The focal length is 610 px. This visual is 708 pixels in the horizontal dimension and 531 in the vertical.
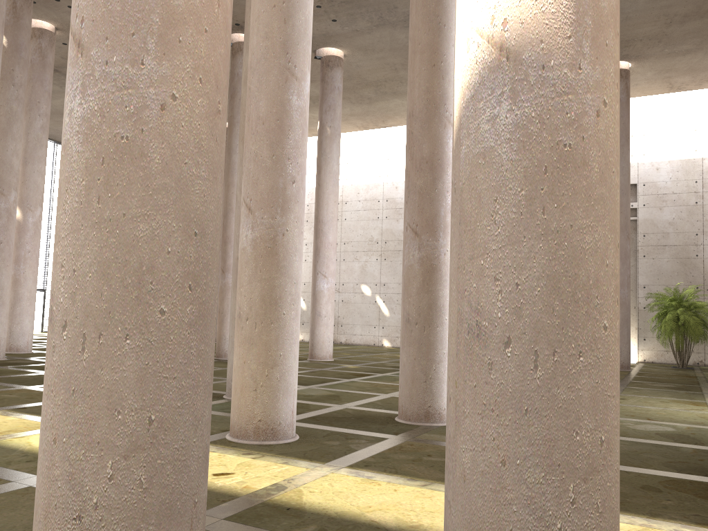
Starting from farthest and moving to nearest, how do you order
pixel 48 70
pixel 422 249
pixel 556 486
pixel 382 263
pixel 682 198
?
pixel 382 263 → pixel 682 198 → pixel 48 70 → pixel 422 249 → pixel 556 486

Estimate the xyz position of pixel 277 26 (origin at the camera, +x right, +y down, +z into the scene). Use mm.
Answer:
(-939, -2936, 7535)

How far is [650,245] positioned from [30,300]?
2301cm

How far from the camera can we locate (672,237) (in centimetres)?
2465

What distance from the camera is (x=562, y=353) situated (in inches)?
102

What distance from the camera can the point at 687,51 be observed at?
20077mm

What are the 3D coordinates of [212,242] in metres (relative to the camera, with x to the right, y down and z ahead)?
(-0.71, -0.12, 3.06)

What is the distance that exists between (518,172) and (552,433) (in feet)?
3.70

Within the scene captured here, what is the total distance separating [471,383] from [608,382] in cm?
59

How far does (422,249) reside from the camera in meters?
8.97

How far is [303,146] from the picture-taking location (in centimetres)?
766

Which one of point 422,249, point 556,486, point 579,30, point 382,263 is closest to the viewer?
point 556,486

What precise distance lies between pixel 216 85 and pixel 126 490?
1955 millimetres

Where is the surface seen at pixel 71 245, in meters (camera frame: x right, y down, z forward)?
(-1.29, -0.09, 2.80)

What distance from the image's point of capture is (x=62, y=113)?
94.5 ft

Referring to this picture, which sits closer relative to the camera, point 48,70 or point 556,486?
point 556,486

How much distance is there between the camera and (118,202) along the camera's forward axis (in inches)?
109

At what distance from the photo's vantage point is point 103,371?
8.87 ft

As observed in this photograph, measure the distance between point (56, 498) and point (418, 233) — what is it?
6867 mm

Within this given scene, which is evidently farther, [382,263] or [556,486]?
[382,263]

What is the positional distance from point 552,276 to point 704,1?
18.4 metres

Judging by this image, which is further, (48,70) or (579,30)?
(48,70)

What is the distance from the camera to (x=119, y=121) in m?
2.80
